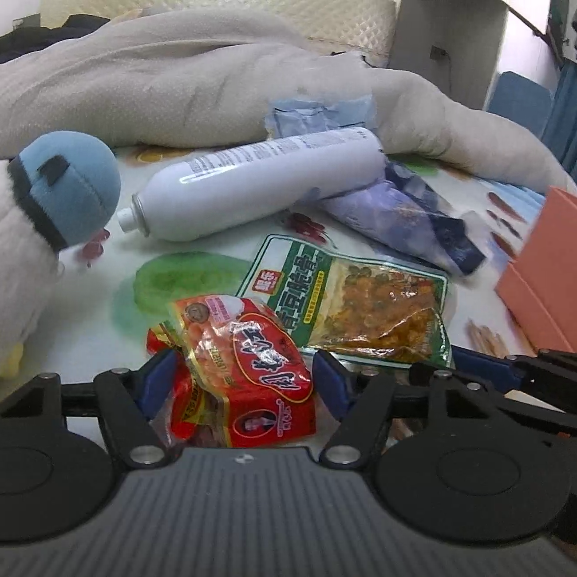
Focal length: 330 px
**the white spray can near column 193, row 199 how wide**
0.056 m.

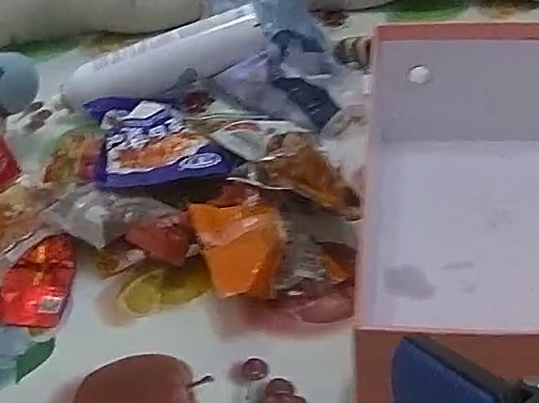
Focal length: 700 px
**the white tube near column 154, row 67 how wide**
0.062 m.

